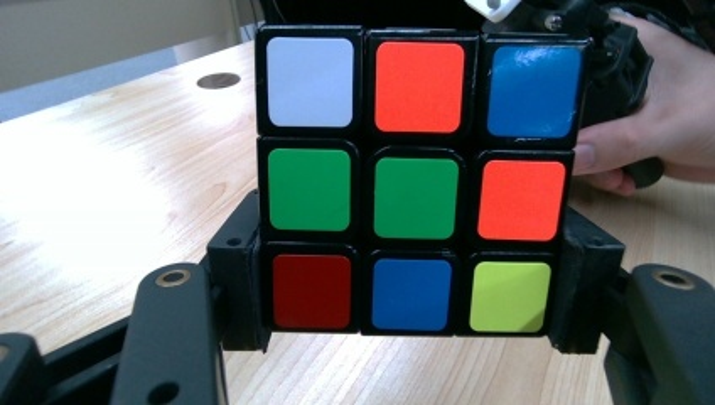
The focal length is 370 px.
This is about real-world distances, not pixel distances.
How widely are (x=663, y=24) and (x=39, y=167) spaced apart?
43.3 cm

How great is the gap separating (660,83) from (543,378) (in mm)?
157

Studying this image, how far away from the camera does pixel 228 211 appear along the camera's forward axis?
9.78 inches

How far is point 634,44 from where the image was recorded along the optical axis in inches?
6.58

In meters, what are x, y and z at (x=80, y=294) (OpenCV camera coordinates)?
(-0.149, 0.049, 0.195)

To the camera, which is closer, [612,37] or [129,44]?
[612,37]

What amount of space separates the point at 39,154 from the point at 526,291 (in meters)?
0.377

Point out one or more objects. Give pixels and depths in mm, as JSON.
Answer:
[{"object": "cube", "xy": [412, 181], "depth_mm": 73}]

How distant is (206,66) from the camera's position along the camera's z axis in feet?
1.510

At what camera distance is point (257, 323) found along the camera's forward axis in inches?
3.04

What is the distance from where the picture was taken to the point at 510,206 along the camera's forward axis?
74mm

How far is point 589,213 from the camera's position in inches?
9.87

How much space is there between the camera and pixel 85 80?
133.0 cm

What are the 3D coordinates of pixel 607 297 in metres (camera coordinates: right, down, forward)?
(0.050, 0.019, 0.072)

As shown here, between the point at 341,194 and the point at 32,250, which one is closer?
the point at 341,194

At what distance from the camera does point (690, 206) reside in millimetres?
257

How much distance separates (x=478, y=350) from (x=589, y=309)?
11.1 centimetres

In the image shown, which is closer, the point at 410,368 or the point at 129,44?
the point at 410,368
